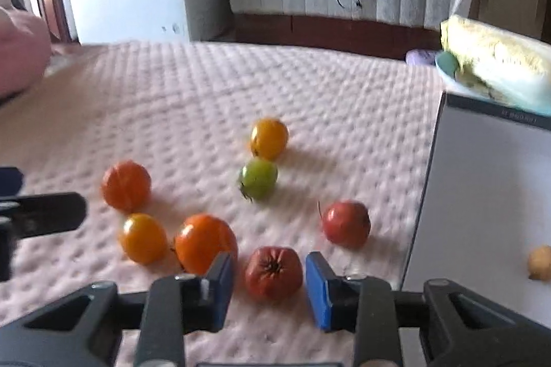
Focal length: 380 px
Distance of the small brown fruit at pixel <545, 260> from the lens? Reply in plain English. Maybe 187 mm.
How wide does the green grape at pixel <258, 175> measure? Reply in plain English. Close to 27 mm.
what is distance of the green grape at pixel <258, 175> to the camera
Reply in plain English. The green grape at pixel <258, 175> sits about 279 mm away.
